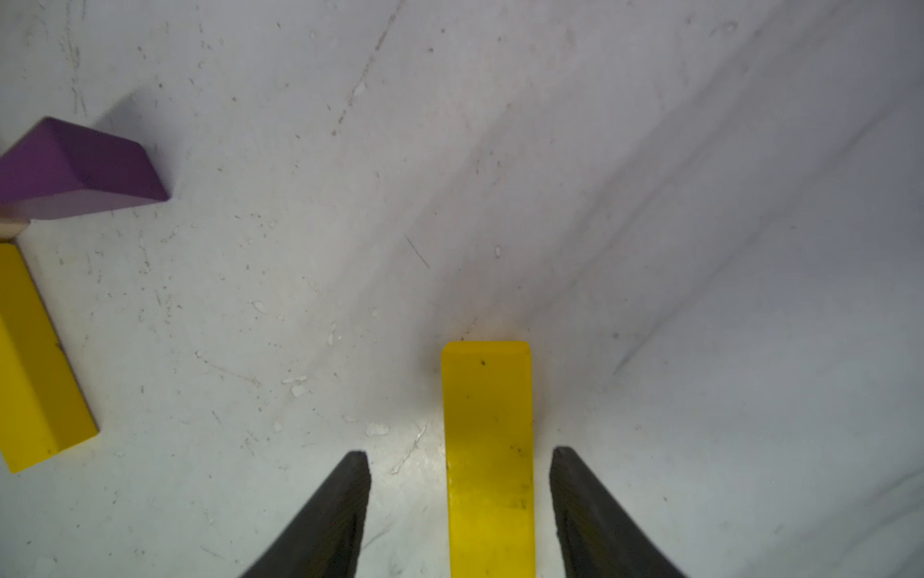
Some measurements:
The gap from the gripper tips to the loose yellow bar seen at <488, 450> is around 0.02 m.
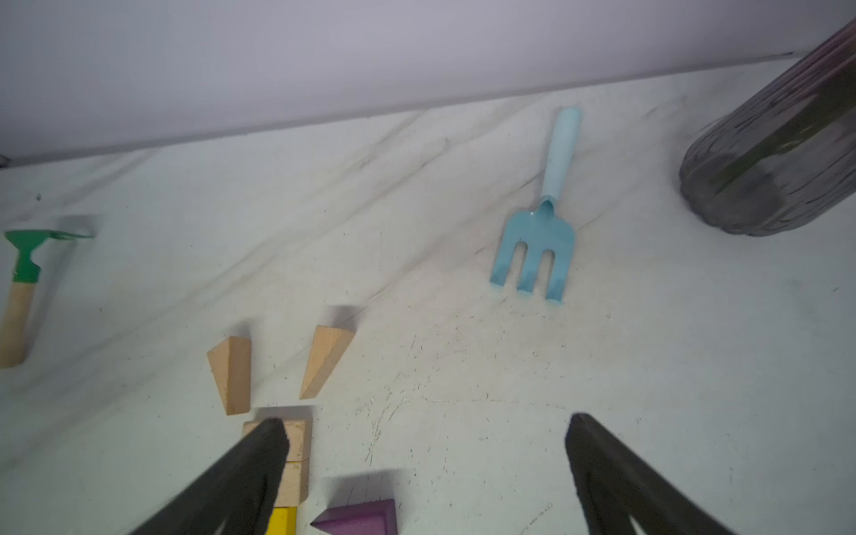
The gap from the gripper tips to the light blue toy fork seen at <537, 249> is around 0.23 m.
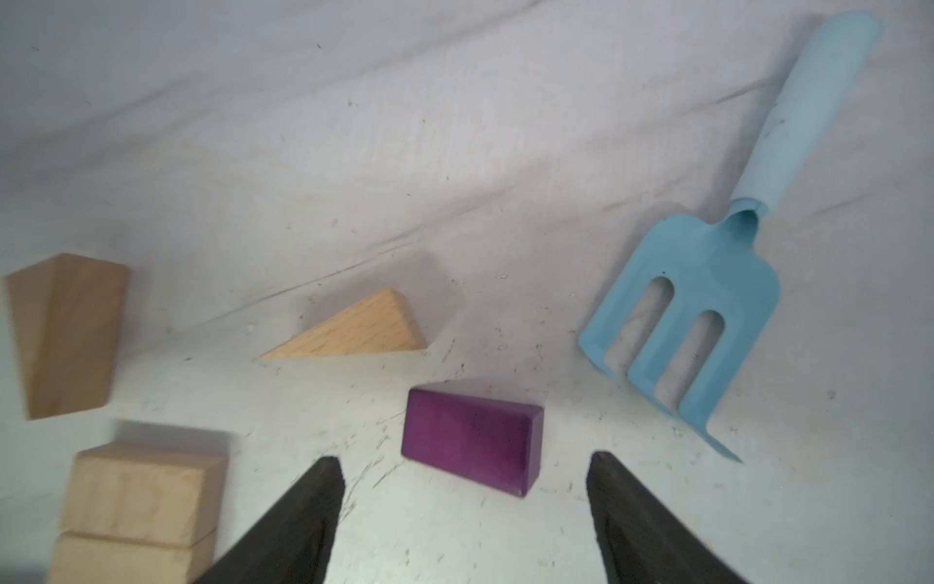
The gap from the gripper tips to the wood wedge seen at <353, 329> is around 0.08 m.
